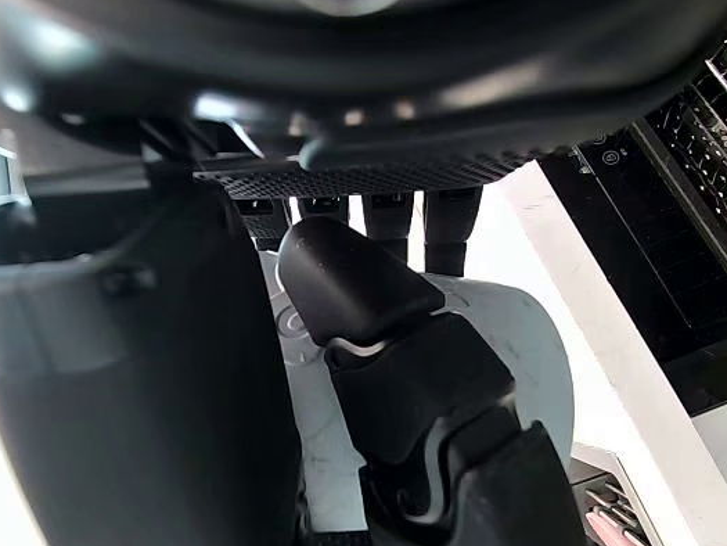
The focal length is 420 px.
Query: How much distance separates the camera from the spot at (114, 164)? (Unit: mm) Answer in a sentence.
Result: The spot at (114, 164) has a depth from the camera of 49 mm.
Query: What's the z-distance of the spot at (258, 308) from the camera? (Unit: mm) Answer in a sentence.
Result: Measured from the camera, the spot at (258, 308) is 62 mm away.
Query: How long would a straight line from the spot at (272, 421) to the spot at (708, 76) be? (Unit: mm) Answer in a sentence.
Result: Going straight from the spot at (272, 421) to the spot at (708, 76) covers 556 mm.
Query: Okay, how far behind the spot at (290, 9) does the spot at (366, 363) sit? (Unit: mm) Answer in a sentence.
Result: The camera's distance to the spot at (366, 363) is greater than its distance to the spot at (290, 9) by 27 mm.
Query: What's nearer the camera in this picture, the spot at (708, 76) or the spot at (499, 506)? Answer in a sentence.
Result: Of the spot at (708, 76) and the spot at (499, 506), the lower depth value goes to the spot at (499, 506).
Query: Estimate depth: the spot at (272, 421). (Unit: mm) Answer in a sentence.
Result: Relative to the camera, the spot at (272, 421) sits at a depth of 63 mm.
Query: dist the spot at (499, 506) to the spot at (258, 308)? (Unit: mm) Answer in a sentence.
Result: Between the spot at (499, 506) and the spot at (258, 308), the distance is 47 mm.
Query: If I drew a straight line from the spot at (366, 363) to the spot at (290, 9), how long would it be? (Unit: mm) Answer in a sentence.
Result: The straight-line distance between the spot at (366, 363) and the spot at (290, 9) is 50 mm.
